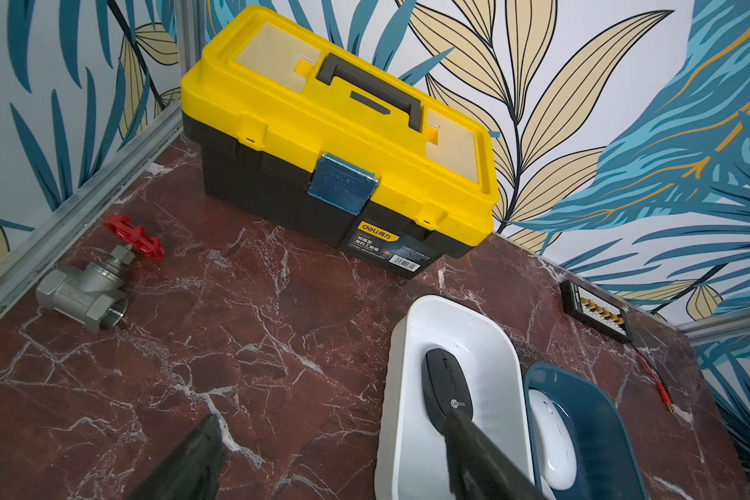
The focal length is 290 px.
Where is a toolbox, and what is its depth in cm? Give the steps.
Location: (332, 150)
Opposite edges: (186, 73), (486, 236)
Size in pixels = √((486 - 186)² + (236 - 73)²) = 341 px
True size ≈ 34.6 cm
Depth = focal length · true size / size in pixels = 290 · 34.6 / 341 = 29.4 cm
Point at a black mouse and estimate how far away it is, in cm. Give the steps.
Location: (442, 376)
Opposite edges: (423, 393), (466, 383)
Size in pixels = √((466 - 423)² + (393 - 383)²) = 44 px
True size ≈ 5.8 cm
Depth = focal length · true size / size in pixels = 290 · 5.8 / 44 = 38.2 cm
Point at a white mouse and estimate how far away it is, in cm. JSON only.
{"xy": [558, 461], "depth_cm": 37.2}
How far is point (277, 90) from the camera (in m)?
0.277
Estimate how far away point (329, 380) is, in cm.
34.9
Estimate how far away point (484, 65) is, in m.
0.425
